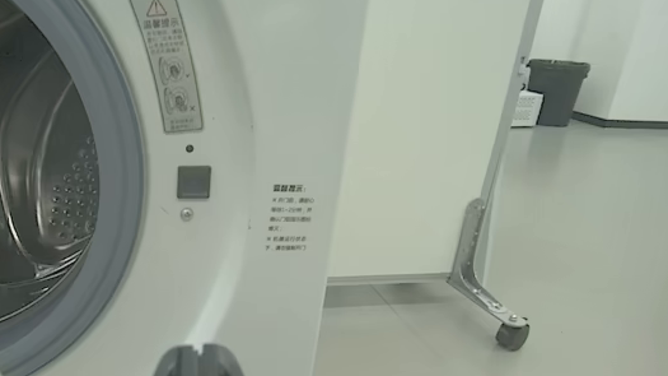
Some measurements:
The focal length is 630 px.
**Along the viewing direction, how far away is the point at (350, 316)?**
Close to 124.4 cm.

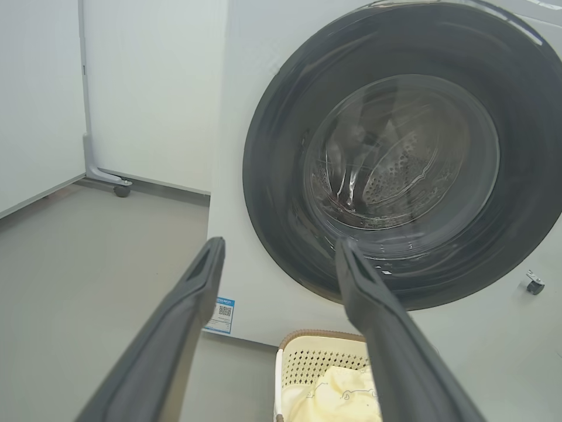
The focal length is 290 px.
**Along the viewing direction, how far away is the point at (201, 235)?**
Close to 102.8 cm.

